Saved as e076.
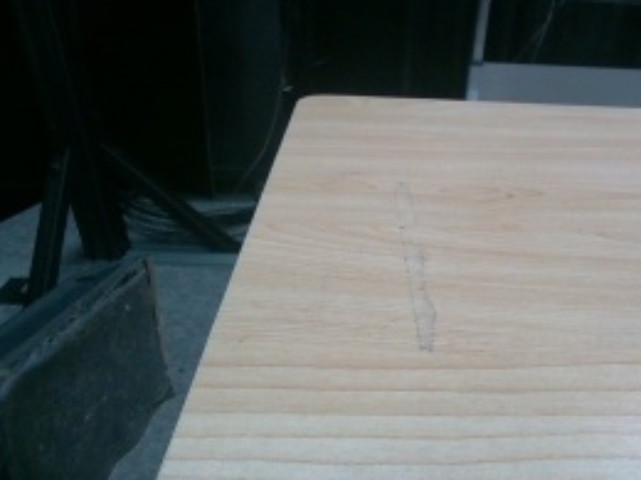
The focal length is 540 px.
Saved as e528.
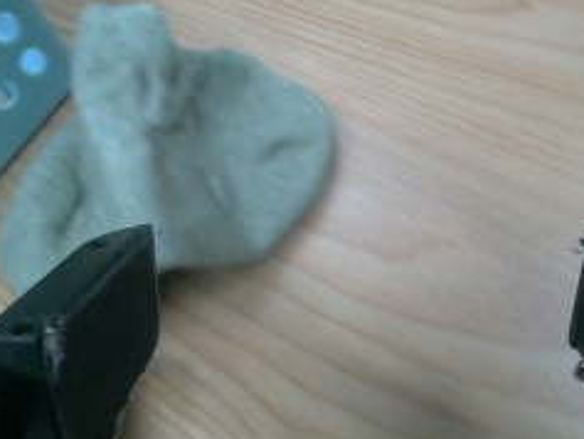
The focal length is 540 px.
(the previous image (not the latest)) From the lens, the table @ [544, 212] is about 283 mm away.
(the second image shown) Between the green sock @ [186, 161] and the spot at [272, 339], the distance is 56 mm.
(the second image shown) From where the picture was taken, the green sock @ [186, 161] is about 155 mm away.
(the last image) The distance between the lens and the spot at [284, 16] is 200 mm.
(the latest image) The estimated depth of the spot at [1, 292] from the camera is 168 mm.
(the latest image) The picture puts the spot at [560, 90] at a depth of 167 mm.
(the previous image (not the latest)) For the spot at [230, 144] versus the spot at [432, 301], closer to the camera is the spot at [432, 301].
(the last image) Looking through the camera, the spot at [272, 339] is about 147 mm away.
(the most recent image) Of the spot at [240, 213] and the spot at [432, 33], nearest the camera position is the spot at [240, 213].
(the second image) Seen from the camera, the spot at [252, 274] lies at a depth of 156 mm.
